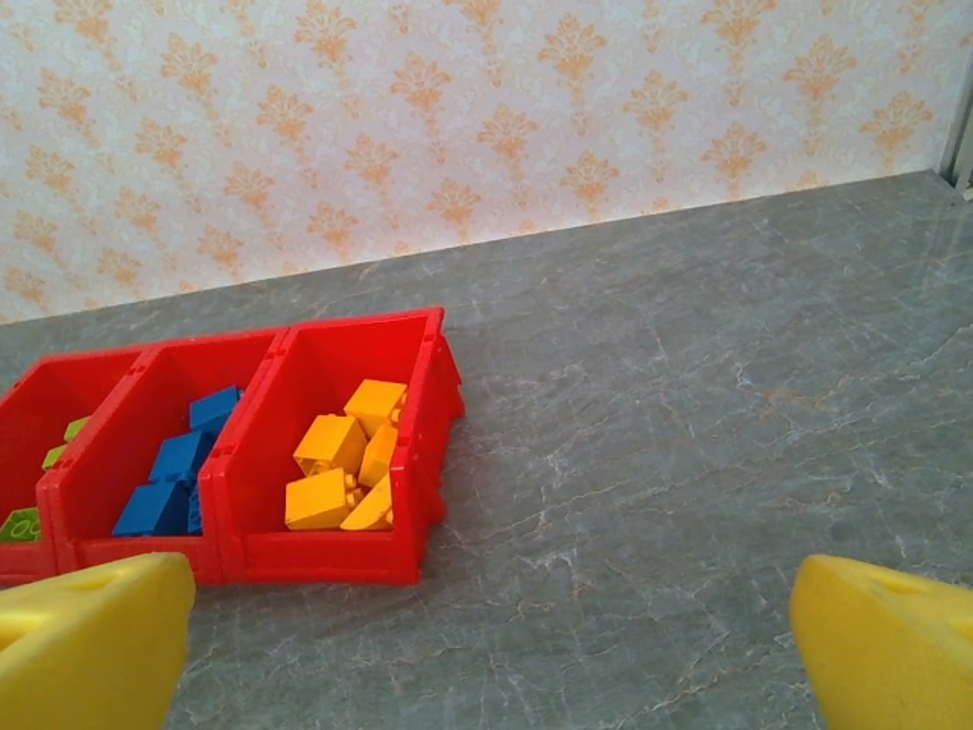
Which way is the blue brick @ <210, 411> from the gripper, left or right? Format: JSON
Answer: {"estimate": "left"}
